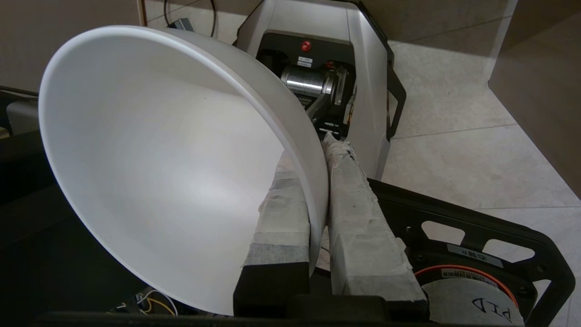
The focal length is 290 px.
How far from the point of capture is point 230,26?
1.067m

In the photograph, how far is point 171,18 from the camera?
1129 millimetres

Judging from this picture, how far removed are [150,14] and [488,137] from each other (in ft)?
4.383

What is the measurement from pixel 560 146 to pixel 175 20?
1238 mm

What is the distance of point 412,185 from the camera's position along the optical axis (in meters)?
1.131

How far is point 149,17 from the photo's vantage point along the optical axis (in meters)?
1.158

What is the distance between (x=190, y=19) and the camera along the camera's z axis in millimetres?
1105

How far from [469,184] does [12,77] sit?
4.924 feet

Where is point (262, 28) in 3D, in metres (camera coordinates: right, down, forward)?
(-0.085, -0.379, 0.807)

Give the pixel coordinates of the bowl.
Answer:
(172, 163)

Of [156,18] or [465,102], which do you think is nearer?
[465,102]

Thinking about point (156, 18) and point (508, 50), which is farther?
point (156, 18)

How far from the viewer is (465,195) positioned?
1081 mm

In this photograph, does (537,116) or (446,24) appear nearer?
(537,116)

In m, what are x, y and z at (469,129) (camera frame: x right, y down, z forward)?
(0.596, -0.120, 0.979)

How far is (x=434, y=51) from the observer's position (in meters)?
0.912

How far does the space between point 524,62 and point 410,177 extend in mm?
546

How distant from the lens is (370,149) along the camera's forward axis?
2.922ft
